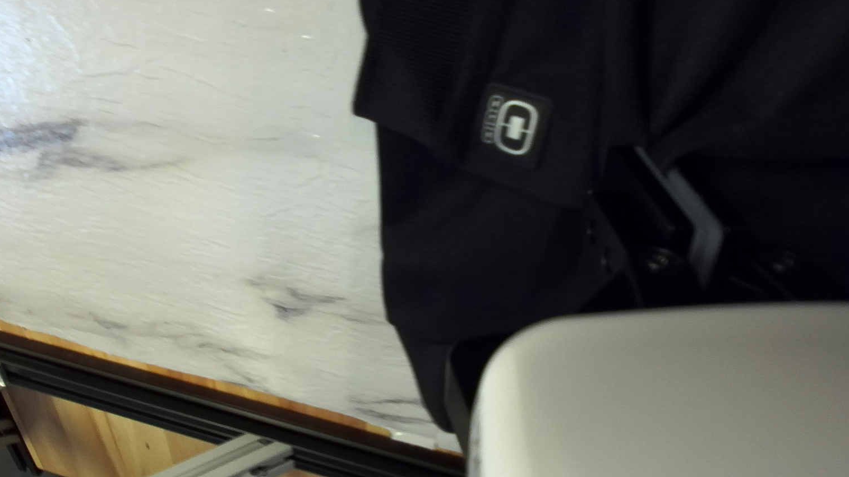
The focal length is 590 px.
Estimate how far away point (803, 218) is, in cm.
16.4
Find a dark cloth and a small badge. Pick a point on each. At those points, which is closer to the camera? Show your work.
Dark cloth: at (716, 7), depth ≈ 15.1 cm
Small badge: at (514, 107), depth ≈ 18.1 cm
Comparison: 15.1 < 18.1
Answer: dark cloth
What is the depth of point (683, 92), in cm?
15.7
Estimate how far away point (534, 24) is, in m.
0.172
